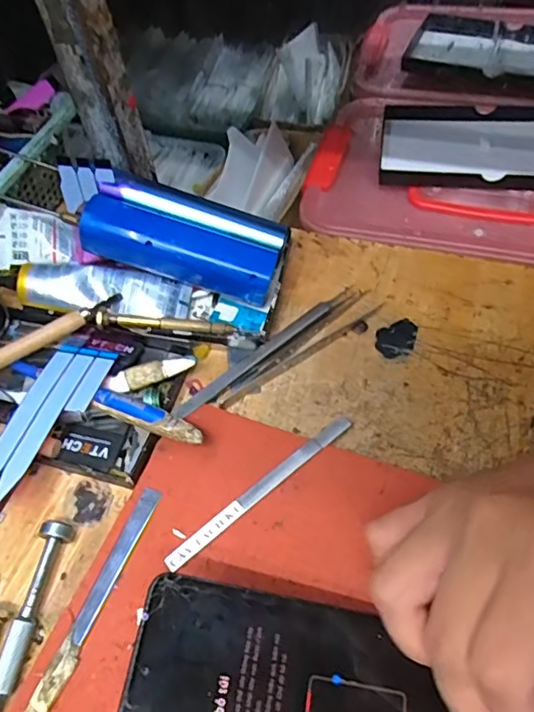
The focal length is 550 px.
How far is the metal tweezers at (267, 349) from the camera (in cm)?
36.0
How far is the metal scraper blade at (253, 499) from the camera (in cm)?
30.9
